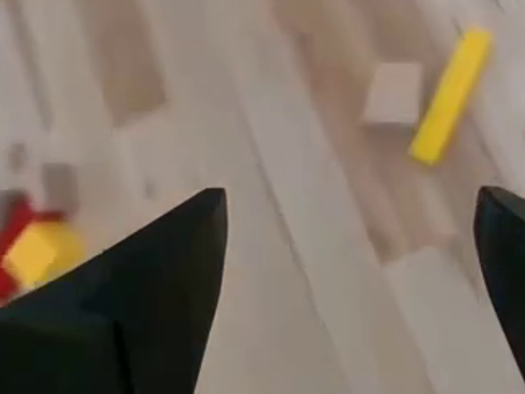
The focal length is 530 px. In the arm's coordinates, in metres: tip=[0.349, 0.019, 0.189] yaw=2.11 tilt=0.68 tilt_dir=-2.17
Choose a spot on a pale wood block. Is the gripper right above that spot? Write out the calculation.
Pale wood block: at (396, 90)
Where the gripper would land: (437, 238)
Gap right in the image ≈ -0.019 m
Gap up in the image ≈ 0.083 m
Image right, in the arm's axes = (cos(yaw), sin(yaw)) = (cos(2.11), sin(2.11)) = (-0.513, 0.858)
Image up, in the arm's axes = (-sin(yaw), cos(yaw)) = (-0.858, -0.513)
Move = gap right × image right + gap up × image up = -0.019 × (-0.513, 0.858) + 0.083 × (-0.858, -0.513) = (-0.061, -0.059) m
Goal = tip + move = (0.349, 0.019) + (-0.061, -0.059) = (0.288, -0.040) m
Distance to move = √((-0.061)² + (-0.059)²) = 0.085 m
Lined up (within 0.02 m)? 0.085 ≥ 0.02, so no
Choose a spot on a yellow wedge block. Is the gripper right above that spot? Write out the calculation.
Yellow wedge block: at (465, 67)
Where the gripper would land: (437, 238)
Gap right in the image ≈ 0.021 m
Gap up in the image ≈ 0.085 m
Image right, in the arm's axes = (cos(yaw), sin(yaw)) = (cos(2.11), sin(2.11)) = (-0.513, 0.858)
Image up, in the arm's axes = (-sin(yaw), cos(yaw)) = (-0.858, -0.513)
Move = gap right × image right + gap up × image up = 0.021 × (-0.513, 0.858) + 0.085 × (-0.858, -0.513) = (-0.084, -0.026) m
Goal = tip + move = (0.349, 0.019) + (-0.084, -0.026) = (0.265, -0.007) m
Distance to move = √((-0.084)² + (-0.026)²) = 0.088 m
Lined up (within 0.02 m)? 0.088 ≥ 0.02, so no
